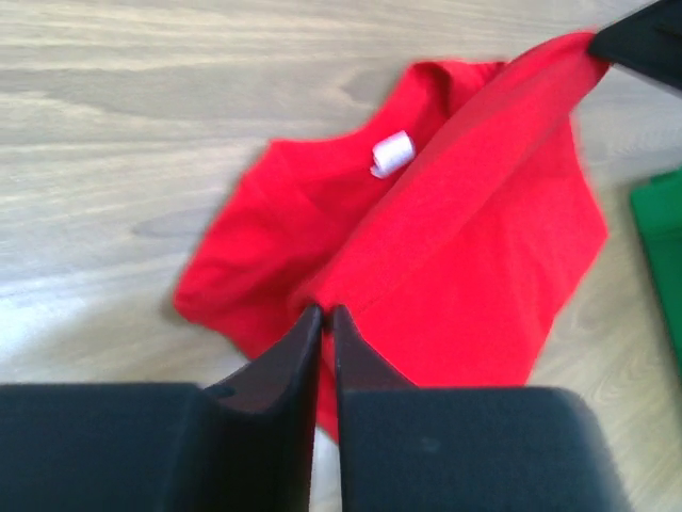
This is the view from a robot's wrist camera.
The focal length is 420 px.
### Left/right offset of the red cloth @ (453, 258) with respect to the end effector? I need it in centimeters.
8.2 centimeters right

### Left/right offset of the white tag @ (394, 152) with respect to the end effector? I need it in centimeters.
3.9 centimeters right

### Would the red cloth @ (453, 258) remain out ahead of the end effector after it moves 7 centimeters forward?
yes

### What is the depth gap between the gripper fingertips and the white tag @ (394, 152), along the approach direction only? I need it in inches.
5.5 inches

